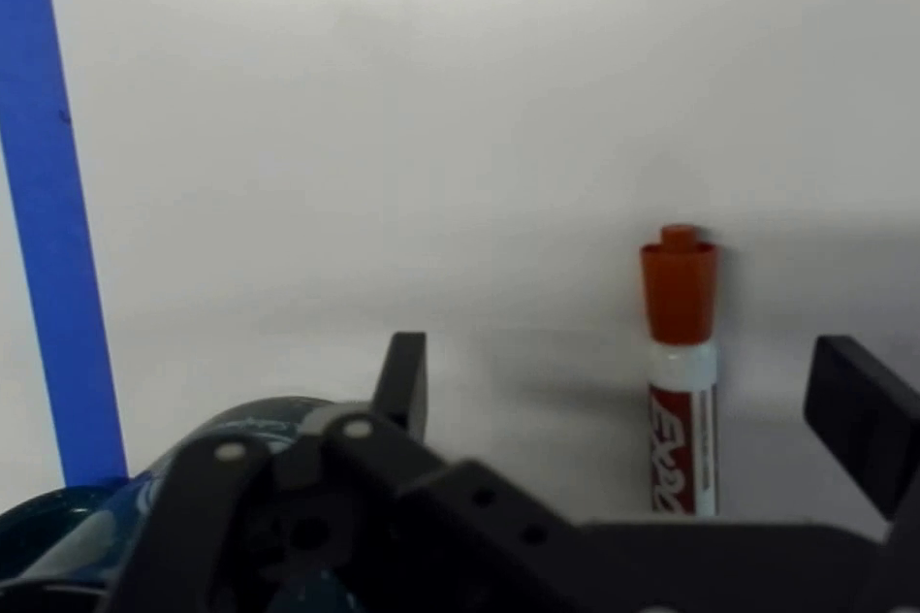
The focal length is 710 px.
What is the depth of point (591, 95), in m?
0.178
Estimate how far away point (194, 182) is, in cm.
20.1
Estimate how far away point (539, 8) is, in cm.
17.4
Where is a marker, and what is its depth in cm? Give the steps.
Pixel: (682, 364)
Endpoints: (648, 370), (717, 370)
Size in the image = 717 − 648 = 69 px
Real size ≈ 1.8 cm
Depth = focal length × real size / size in the image = 710 × 1.8 / 69 = 18.5 cm
